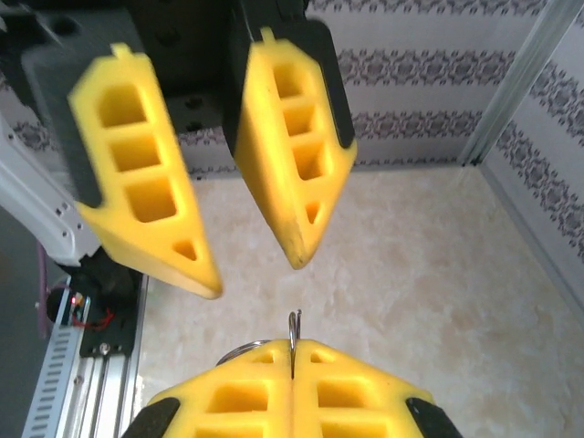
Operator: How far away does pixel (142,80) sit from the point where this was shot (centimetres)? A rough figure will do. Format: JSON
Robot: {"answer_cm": 9}
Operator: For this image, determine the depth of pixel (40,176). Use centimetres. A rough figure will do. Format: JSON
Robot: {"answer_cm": 38}
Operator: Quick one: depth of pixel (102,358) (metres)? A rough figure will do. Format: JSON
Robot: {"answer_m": 0.51}
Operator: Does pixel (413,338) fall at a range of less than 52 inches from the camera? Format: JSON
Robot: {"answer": true}
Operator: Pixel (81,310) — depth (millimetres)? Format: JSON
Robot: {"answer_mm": 545}
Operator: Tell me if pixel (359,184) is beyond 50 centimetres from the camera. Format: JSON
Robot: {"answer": true}
